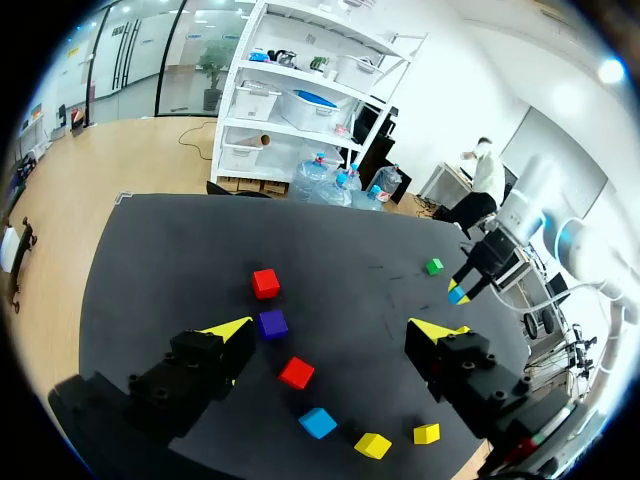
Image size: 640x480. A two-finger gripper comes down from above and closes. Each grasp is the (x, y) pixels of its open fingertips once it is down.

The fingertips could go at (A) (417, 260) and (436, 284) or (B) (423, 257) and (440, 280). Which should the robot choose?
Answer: B

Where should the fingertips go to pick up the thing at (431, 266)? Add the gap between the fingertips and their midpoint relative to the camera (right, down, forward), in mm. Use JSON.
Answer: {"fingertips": [[425, 260], [438, 277]], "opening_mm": 56, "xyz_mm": [267, 64, 501]}

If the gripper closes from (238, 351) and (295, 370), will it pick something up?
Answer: No

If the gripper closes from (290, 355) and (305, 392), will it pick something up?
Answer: Yes

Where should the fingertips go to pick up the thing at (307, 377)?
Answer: [[275, 363], [311, 384]]

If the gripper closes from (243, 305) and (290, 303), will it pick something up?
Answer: No

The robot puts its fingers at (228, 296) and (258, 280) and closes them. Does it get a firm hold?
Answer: No

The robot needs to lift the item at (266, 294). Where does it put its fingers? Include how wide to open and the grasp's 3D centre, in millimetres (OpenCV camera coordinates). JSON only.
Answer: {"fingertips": [[239, 274], [289, 301]], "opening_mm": 84, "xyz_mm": [-95, 63, 289]}

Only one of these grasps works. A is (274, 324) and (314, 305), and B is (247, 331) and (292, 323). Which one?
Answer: B

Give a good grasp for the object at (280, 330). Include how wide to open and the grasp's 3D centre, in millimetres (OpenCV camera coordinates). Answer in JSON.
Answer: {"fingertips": [[251, 331], [288, 324]], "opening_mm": 52, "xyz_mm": [-78, 110, 254]}

